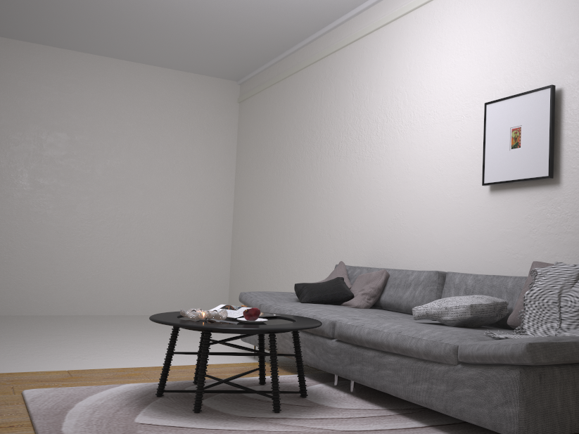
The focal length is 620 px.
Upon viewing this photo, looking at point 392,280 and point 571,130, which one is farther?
point 392,280

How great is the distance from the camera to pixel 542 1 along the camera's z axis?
3.95m

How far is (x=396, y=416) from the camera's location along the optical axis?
3.13 metres

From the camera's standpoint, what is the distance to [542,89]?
3816 mm

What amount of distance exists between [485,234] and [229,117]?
5102 millimetres

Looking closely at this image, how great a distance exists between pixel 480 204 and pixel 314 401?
1.88 metres

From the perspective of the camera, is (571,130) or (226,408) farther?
(571,130)

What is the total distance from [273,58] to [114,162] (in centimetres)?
237

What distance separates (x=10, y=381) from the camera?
3682 mm

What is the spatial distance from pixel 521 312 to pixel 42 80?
6410 millimetres

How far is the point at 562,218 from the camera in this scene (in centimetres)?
369

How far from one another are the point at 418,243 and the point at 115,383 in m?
2.49

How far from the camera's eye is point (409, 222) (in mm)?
5040

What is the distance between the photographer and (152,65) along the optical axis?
8169 millimetres

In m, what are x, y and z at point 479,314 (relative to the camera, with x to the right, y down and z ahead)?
(1.02, 0.52, 3.29)

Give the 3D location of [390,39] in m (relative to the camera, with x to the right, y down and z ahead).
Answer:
(0.89, -1.56, 5.48)

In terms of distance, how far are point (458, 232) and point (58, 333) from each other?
3801 millimetres

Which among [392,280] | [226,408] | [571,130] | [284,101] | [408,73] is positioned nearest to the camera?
[226,408]

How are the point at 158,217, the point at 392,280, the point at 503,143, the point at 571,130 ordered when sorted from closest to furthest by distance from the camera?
the point at 571,130 → the point at 503,143 → the point at 392,280 → the point at 158,217

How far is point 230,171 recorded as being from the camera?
8.59 meters

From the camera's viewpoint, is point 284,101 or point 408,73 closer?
point 408,73

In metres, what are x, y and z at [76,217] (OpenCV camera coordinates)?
(-2.58, 0.00, 7.68)

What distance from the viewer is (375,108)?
561cm
